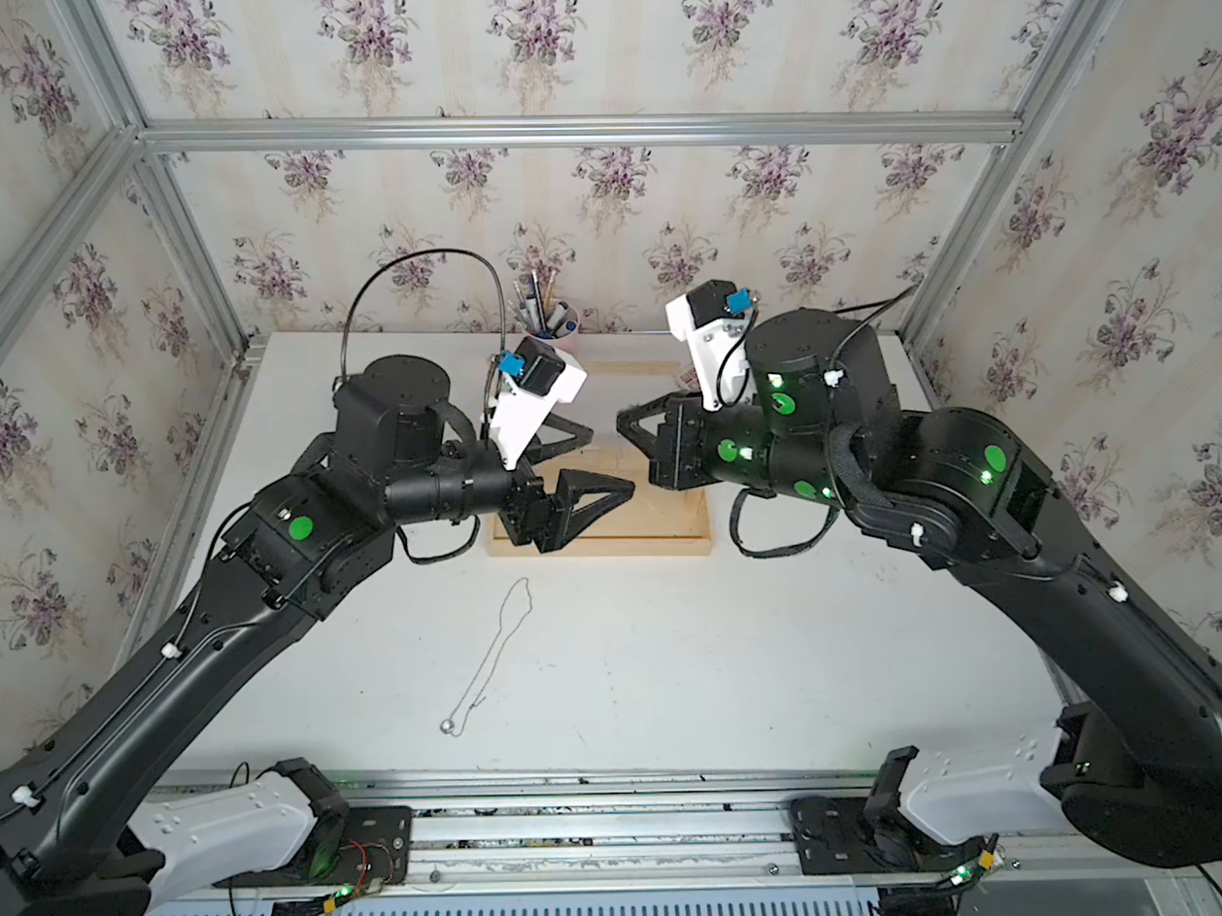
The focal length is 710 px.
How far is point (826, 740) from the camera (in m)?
0.827
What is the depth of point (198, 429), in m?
1.149
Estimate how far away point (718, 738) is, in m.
0.823
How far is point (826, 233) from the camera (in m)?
1.136
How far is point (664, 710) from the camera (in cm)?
83.8
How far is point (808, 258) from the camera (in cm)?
117.4
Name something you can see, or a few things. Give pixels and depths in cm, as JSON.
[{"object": "left silver necklace", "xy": [516, 604], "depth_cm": 92.3}]
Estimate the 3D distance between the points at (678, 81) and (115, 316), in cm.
81.5
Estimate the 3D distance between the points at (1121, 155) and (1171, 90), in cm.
7.9
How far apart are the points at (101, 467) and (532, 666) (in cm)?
60.6
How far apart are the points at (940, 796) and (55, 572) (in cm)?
94.1
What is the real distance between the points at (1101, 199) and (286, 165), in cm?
107.1
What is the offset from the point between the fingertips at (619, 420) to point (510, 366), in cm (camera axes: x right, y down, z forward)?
-8.5, -4.0, -9.4
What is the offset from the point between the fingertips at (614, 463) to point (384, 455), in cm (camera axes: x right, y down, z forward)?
-15.9, -1.7, -13.3
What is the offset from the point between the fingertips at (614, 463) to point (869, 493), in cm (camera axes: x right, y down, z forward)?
12.8, 0.1, -19.0
